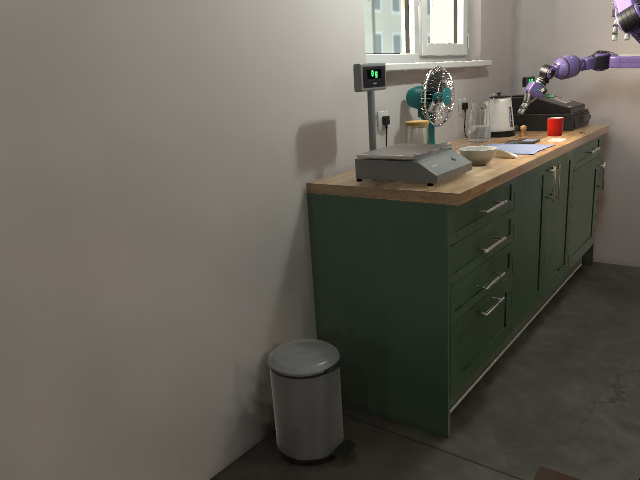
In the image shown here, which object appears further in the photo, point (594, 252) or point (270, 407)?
point (594, 252)

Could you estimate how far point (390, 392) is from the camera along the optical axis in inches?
85.01

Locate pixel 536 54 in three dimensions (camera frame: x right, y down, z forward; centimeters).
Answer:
(140.5, -120.4, 366.9)

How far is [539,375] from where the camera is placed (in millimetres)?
2434

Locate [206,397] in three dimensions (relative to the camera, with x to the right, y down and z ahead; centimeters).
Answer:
(-37.5, 52.0, 186.7)

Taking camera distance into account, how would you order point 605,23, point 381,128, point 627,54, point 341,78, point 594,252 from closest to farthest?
point 341,78
point 381,128
point 627,54
point 605,23
point 594,252

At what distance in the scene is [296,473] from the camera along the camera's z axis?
192.5 cm

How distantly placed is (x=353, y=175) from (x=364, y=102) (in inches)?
14.74

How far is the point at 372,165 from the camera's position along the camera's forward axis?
203.1 centimetres

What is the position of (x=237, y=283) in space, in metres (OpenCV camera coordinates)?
(-0.280, 0.148, 1.922)

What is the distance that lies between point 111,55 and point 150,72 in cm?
12.2

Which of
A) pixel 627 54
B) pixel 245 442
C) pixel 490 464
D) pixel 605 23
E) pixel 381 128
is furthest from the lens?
pixel 605 23

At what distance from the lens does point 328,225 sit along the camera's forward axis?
2.135 metres

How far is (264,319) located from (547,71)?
215.1 cm

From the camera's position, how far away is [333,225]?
2120mm

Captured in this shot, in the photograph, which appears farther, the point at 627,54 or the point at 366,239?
the point at 627,54

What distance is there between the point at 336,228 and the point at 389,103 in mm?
777

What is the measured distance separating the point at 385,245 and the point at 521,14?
2.471 metres

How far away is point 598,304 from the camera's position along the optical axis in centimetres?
310.7

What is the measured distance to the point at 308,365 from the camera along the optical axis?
1.875m

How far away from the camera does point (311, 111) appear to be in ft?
6.992

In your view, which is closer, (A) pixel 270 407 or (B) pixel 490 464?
(B) pixel 490 464

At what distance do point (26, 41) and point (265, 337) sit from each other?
121.9 cm
